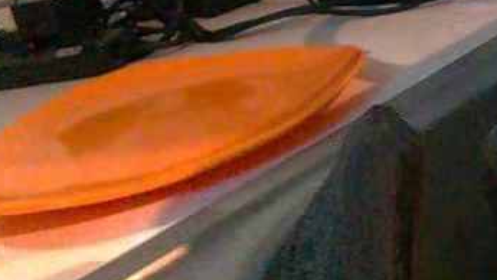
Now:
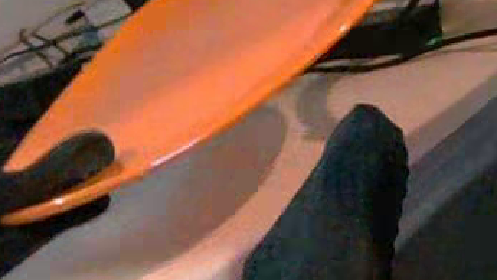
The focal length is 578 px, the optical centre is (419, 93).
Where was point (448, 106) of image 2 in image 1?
[450, 44]
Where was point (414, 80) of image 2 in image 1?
[418, 23]
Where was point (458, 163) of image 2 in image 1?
[458, 87]
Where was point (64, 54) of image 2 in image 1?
out of view
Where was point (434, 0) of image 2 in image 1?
out of view
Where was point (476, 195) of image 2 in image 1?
[472, 115]
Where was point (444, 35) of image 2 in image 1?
out of view
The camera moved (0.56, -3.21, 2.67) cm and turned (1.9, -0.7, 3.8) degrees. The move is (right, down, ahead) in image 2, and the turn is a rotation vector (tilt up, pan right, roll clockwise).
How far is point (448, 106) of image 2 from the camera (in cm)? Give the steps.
Match in image 1: (450, 44)
Lens distortion: small
Corrected for the turn = (450, 44) rotated by (-1.9, 0.7, -3.8) degrees = (454, 61)
Parallax in y = 61 − 106 = -45 px
Pixels from centre = 61 − 93 = -32 px
Depth = (focal length × move down − pixels from centre × move ahead) ÷ parallax = (578 × (-3.21) − (-32) × 2.67) ÷ (-45) = (-1855.38 − (-85.44)) ÷ (-45) = -1769.94 ÷ (-45) = 39.3 cm
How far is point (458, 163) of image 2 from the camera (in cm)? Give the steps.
Match in image 1: (458, 87)
Lens distortion: small
Corrected for the turn = (458, 87) rotated by (-1.9, 0.7, -3.8) degrees = (465, 103)
Parallax in y = 103 − 163 = -60 px
Pixels from centre = 103 − 93 = 10 px
Depth = (focal length × move down − pixels from centre × move ahead) ÷ parallax = (578 × (-3.21) − 10 × 2.67) ÷ (-60) = (-1855.38 − 26.7) ÷ (-60) = -1882.08 ÷ (-60) = 31.4 cm
